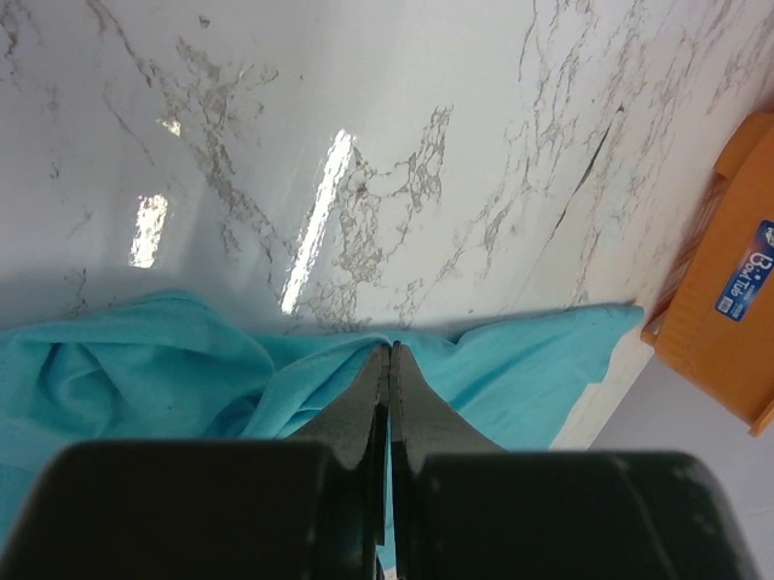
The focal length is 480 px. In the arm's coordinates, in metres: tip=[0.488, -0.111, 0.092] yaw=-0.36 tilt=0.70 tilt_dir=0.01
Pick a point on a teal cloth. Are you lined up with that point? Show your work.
Teal cloth: pixel (157, 367)
Going straight down, the gripper lands at: (275, 249)
Error right in the picture ≈ -0.059 m
Error up in the picture ≈ -0.023 m
Picture right, in the arm's axes = (cos(yaw), sin(yaw)) = (cos(-0.36), sin(-0.36)) = (0.936, -0.352)
Picture up, in the arm's axes = (-sin(yaw), cos(yaw)) = (0.352, 0.936)
Move = error right × picture right + error up × picture up = -0.059 × (0.936, -0.352) + (-0.023) × (0.352, 0.936) = (-0.063, -0.001) m
Goal = tip + move = (0.488, -0.111) + (-0.063, -0.001) = (0.425, -0.112) m
Distance to move = √((-0.063)² + (-0.001)²) = 0.063 m
Lined up (within 0.02 m)? 0.063 ≥ 0.02, so no
